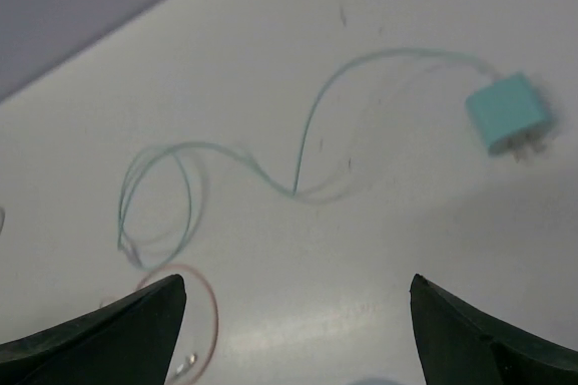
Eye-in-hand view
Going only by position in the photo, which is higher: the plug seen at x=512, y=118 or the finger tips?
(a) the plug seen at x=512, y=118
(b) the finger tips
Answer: a
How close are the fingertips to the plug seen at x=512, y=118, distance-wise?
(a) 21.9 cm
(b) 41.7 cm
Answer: a
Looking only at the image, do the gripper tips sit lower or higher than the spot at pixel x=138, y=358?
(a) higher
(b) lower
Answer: a
